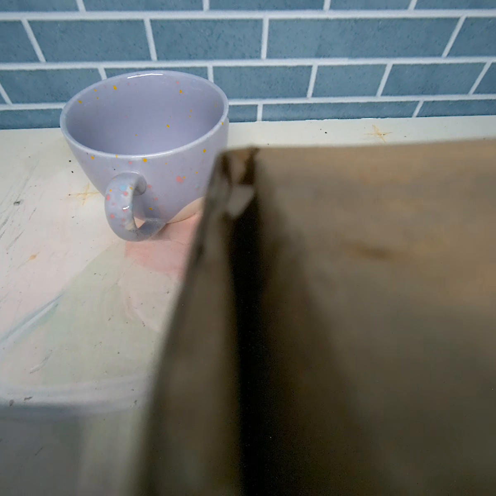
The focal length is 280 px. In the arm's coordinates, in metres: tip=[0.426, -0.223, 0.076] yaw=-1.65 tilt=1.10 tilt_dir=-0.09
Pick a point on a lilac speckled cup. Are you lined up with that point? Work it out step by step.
Lilac speckled cup: pixel (145, 125)
Where the gripper would land if it went straight down: (232, 454)
Offset right in the picture: about -0.084 m
Offset up in the picture: about 0.239 m
Picture right, in the arm's axes = (cos(yaw), sin(yaw)) = (cos(-1.65), sin(-1.65)) = (-0.079, -0.997)
Picture up, in the arm's axes = (-sin(yaw), cos(yaw)) = (0.997, -0.079)
Move = offset right * picture right + offset up * picture up = -0.084 * (-0.079, -0.997) + 0.239 * (0.997, -0.079) = (0.245, 0.065) m
Goal = tip + move = (0.426, -0.223) + (0.245, 0.065) = (0.671, -0.158) m
Distance to move = sqrt(0.245^2 + 0.065^2) = 0.253 m
Lined up (within 0.02 m)? 0.253 >= 0.02, so no
